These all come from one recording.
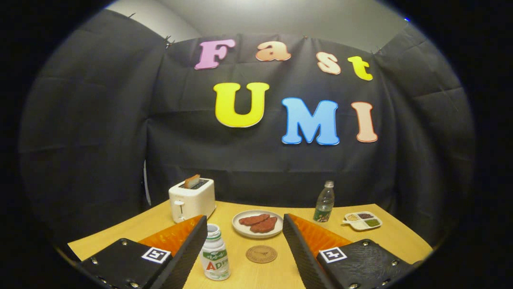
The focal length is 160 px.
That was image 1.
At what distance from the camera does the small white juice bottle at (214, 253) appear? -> Close to 0.199 m.
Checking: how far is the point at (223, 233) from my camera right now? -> Estimated at 0.415 m.
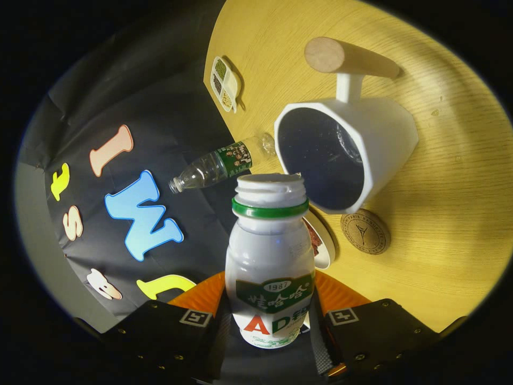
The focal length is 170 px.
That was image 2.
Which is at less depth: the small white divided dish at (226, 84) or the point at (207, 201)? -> Pretty sure it's the small white divided dish at (226, 84).
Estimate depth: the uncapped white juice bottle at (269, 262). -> Looks like 0.084 m.
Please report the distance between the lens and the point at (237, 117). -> The point at (237, 117) sits about 0.432 m away.
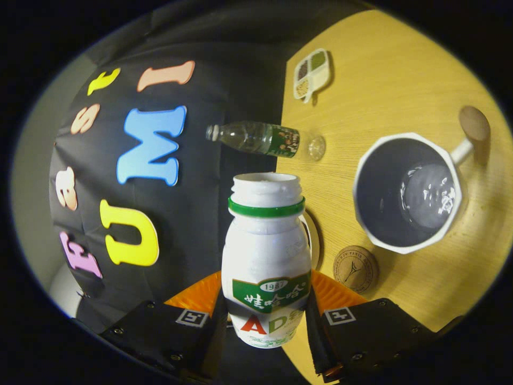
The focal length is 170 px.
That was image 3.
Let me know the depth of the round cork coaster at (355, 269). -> Estimated at 0.197 m.
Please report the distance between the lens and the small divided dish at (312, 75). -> Depth: 0.325 m.
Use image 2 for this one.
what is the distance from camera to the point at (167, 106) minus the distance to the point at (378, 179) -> My estimate is 0.563 m.
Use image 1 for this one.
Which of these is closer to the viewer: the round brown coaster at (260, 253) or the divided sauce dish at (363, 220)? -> The round brown coaster is nearer the lens.
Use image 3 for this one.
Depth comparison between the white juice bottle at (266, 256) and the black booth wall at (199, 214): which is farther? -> The black booth wall is more distant.
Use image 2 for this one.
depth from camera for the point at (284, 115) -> It's 0.098 m away.
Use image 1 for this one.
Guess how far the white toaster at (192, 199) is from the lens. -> It's about 0.434 m away.
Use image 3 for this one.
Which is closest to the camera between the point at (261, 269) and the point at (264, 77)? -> The point at (261, 269) is the nearer one.
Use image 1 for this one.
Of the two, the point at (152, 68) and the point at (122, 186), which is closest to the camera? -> Looks like the point at (122, 186).
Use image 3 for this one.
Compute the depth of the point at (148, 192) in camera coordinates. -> About 0.568 m.
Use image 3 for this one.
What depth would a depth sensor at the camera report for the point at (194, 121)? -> 0.574 m, roughly.
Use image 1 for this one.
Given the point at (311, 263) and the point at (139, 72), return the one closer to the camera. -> The point at (311, 263).
